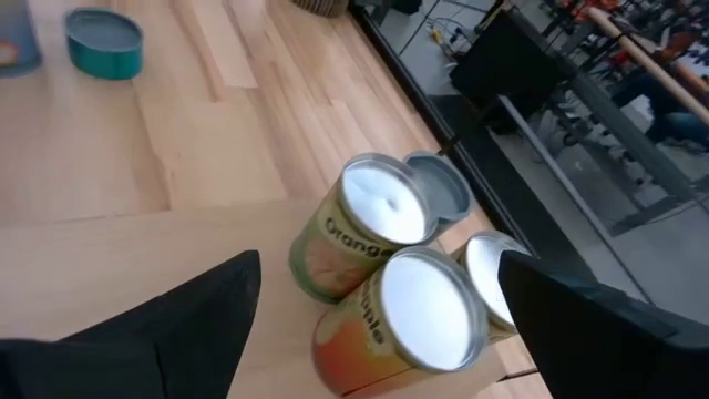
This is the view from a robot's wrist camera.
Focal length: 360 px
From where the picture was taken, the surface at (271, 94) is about 44.4 cm away.
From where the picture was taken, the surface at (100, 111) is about 32.7 cm away.
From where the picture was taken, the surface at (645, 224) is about 267.3 cm away.
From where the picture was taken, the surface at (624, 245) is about 240.2 cm away.
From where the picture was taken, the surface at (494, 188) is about 212.9 cm away.
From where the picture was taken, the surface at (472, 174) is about 51.7 cm away.
